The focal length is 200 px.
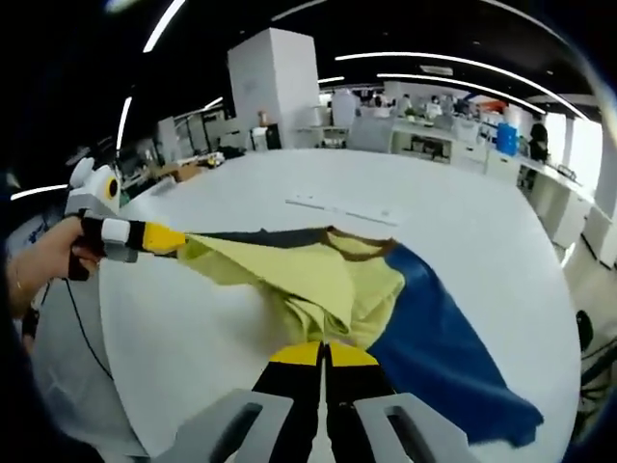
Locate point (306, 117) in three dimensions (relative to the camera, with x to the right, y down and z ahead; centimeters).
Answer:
(-17.3, -175.7, 232.7)

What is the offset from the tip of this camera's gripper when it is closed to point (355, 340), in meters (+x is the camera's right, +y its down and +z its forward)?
(0.029, 0.046, 0.082)

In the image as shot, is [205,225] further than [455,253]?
Yes

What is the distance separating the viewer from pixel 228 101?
255.2cm

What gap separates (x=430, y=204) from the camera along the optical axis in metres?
0.445

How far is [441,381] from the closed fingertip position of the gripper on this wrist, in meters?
0.146

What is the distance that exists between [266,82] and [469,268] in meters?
3.141

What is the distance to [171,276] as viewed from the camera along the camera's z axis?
343 mm

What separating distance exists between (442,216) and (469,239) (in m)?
0.093

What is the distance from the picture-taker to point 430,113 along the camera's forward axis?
394.2 centimetres

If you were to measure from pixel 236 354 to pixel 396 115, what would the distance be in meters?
5.734

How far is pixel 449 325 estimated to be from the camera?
0.679 ft

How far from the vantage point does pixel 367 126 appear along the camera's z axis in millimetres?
1599

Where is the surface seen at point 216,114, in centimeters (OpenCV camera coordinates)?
(-277.4, -364.0, 414.6)

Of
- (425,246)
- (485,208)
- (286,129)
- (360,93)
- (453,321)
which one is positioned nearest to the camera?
(453,321)

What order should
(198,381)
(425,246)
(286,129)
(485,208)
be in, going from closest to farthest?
(198,381)
(425,246)
(485,208)
(286,129)

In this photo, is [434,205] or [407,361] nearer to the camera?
[407,361]

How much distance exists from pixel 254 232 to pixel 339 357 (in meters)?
0.371

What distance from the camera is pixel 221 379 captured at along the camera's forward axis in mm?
186

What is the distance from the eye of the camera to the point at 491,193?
1.587ft

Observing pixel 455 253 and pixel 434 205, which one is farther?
pixel 434 205

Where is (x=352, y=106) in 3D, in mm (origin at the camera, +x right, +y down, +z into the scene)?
(386, -1650, 1940)

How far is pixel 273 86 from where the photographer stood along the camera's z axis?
82.80 inches

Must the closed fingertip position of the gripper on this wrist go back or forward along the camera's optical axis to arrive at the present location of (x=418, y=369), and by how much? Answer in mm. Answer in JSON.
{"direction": "forward", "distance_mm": 43}

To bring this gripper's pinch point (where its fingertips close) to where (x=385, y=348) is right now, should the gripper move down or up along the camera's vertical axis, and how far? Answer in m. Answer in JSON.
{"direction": "down", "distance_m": 0.054}

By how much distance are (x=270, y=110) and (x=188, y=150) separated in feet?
12.433

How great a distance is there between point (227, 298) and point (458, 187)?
0.684 metres
